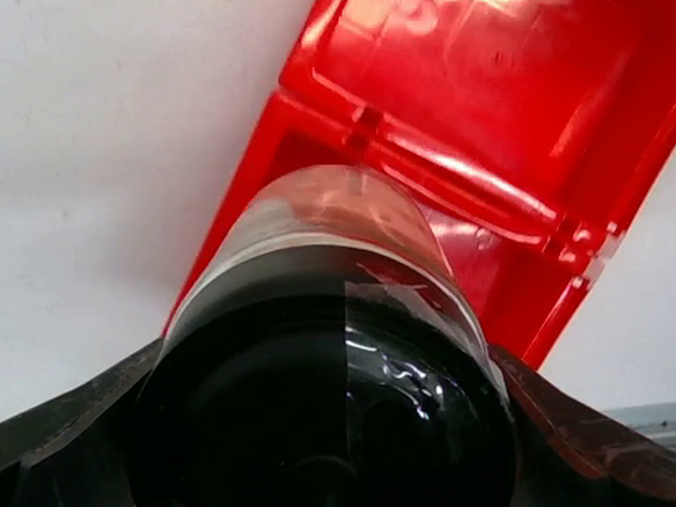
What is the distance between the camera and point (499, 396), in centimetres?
Approx. 10.2 centimetres
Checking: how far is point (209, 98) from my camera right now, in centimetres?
Approx. 29.4 centimetres
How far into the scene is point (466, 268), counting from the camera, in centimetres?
Approx. 32.9 centimetres
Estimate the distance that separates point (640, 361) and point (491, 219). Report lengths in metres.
Approx. 0.182 metres
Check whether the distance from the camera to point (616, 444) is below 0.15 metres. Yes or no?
Yes
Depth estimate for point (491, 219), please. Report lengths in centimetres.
Approx. 24.3 centimetres
